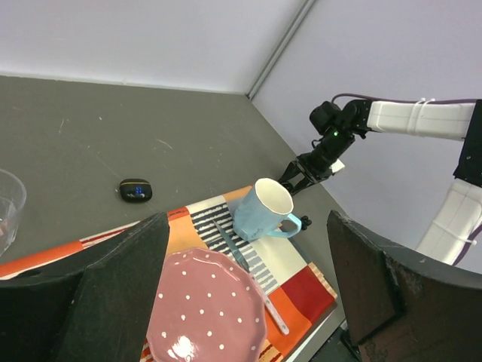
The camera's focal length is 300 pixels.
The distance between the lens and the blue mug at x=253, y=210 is fifty-two centimetres.
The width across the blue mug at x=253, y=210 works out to eleven centimetres.
